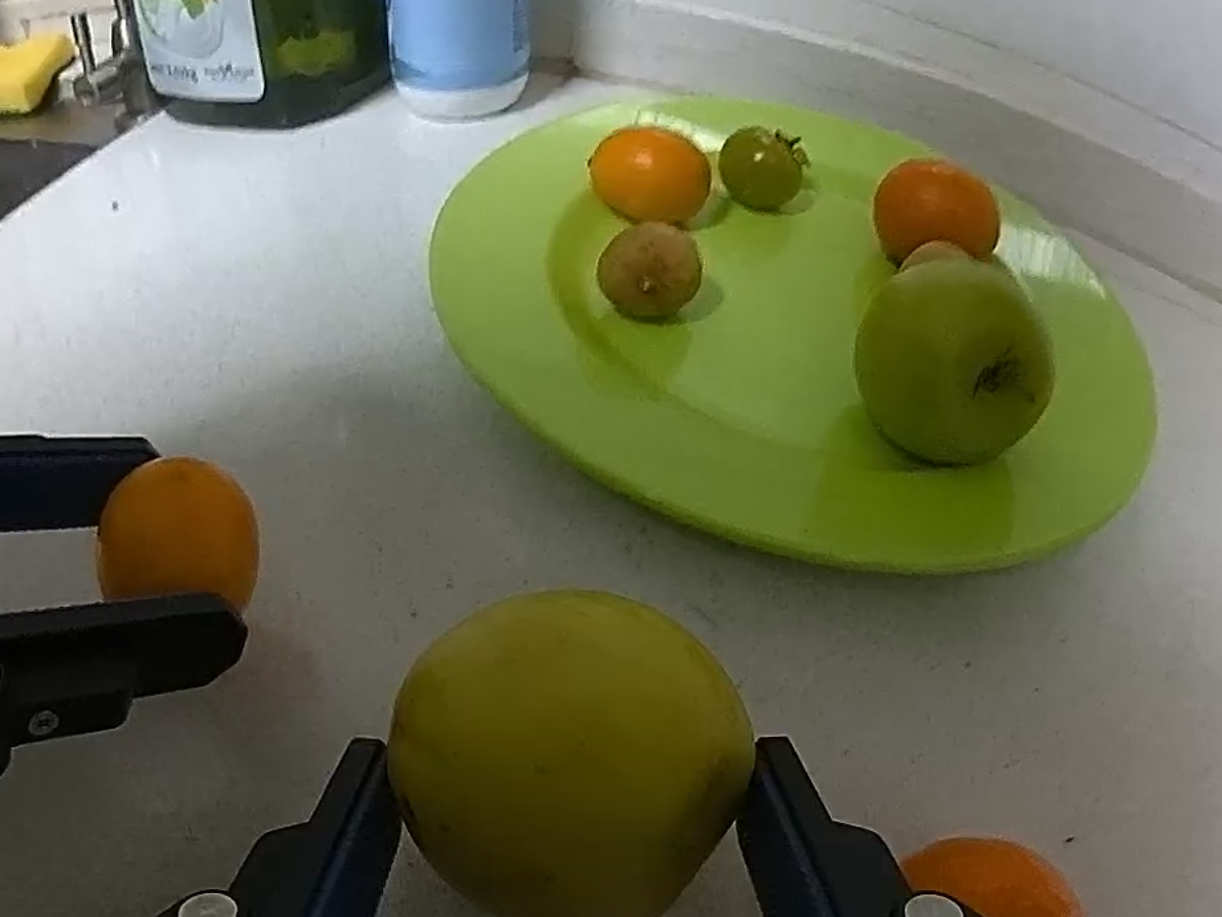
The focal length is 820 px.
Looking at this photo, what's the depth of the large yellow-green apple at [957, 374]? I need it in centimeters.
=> about 16.4 cm
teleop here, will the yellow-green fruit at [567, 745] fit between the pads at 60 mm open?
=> yes
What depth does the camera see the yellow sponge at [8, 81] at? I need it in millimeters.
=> about 382 mm
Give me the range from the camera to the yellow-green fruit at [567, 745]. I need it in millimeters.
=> about 94 mm
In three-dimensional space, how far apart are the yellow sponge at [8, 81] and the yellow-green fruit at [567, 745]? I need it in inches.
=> about 22.3 in
